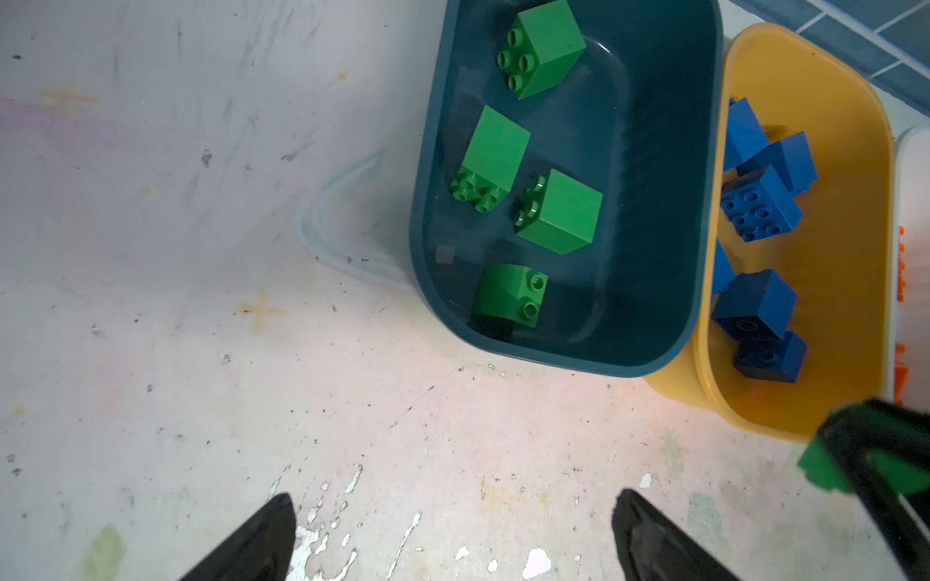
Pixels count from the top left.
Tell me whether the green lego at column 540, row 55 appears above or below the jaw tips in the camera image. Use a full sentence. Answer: The green lego at column 540, row 55 appears above the jaw tips in the camera image.
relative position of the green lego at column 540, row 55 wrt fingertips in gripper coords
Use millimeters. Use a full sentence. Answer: Move 57 mm to the right, 131 mm up and 183 mm forward.
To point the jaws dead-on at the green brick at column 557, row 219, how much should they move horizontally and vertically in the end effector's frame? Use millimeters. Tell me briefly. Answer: Move 65 mm to the right and 47 mm up.
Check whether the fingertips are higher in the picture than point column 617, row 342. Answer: No.
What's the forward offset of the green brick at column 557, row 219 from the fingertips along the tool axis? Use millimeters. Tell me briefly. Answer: 138 mm more.
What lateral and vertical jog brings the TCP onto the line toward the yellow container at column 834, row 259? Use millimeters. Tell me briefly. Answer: Jog 297 mm to the right and 11 mm up.
